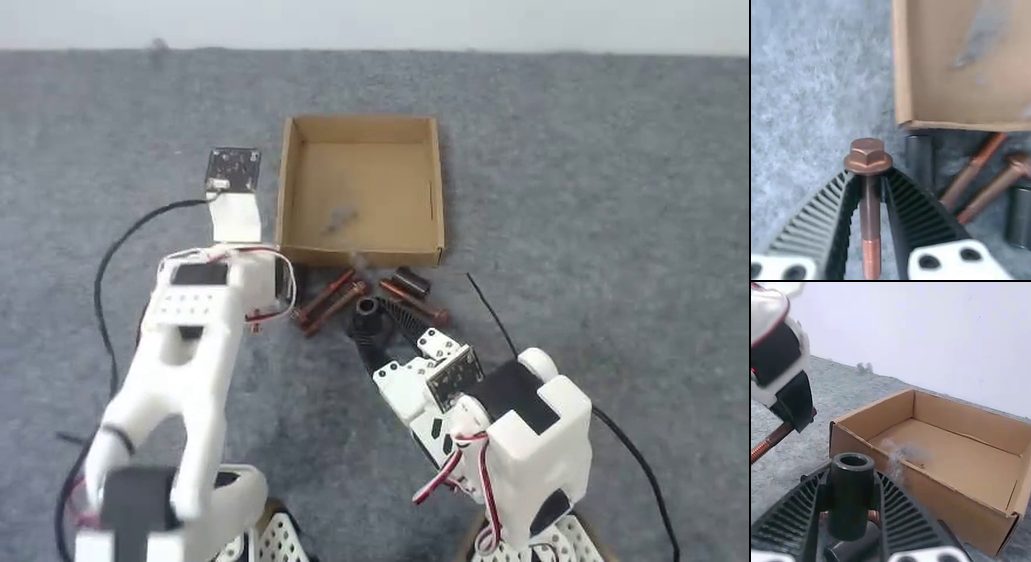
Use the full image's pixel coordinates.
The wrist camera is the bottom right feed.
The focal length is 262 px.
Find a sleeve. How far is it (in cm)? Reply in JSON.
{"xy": [849, 498], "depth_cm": 10.7}
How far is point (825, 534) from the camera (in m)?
0.172
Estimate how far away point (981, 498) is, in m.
0.219
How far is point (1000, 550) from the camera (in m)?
0.172
